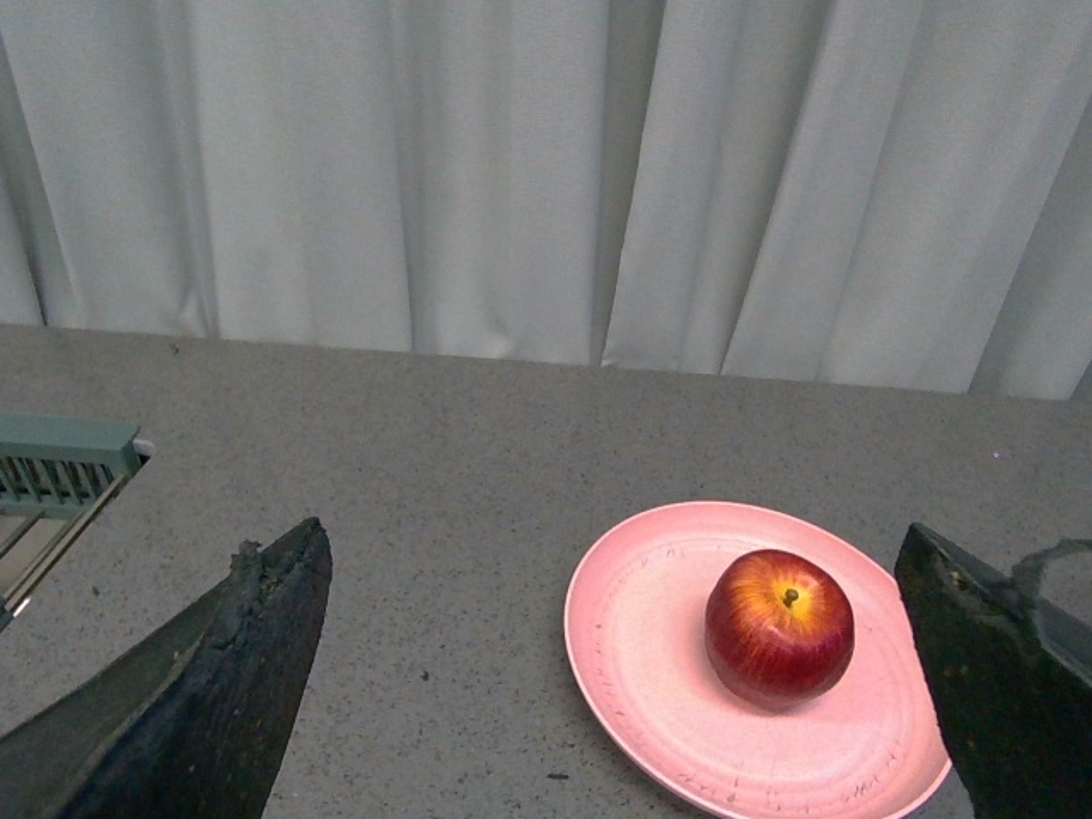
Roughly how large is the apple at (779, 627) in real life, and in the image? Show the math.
True span ≈ 8.5 cm
Endpoints: (779, 550), (779, 708)
Apparent span = 708 − 550 = 158 px
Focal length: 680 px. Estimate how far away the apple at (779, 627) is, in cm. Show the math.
Distance = focal length × true span / apparent span = 680 × 8.5 / 158 = 36.6 cm
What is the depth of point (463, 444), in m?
0.594
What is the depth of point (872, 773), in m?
0.356
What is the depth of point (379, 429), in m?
0.606
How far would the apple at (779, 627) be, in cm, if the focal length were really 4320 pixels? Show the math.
Distance = focal length × true span / apparent span = 4320 × 8.5 / 158 = 232.4 cm
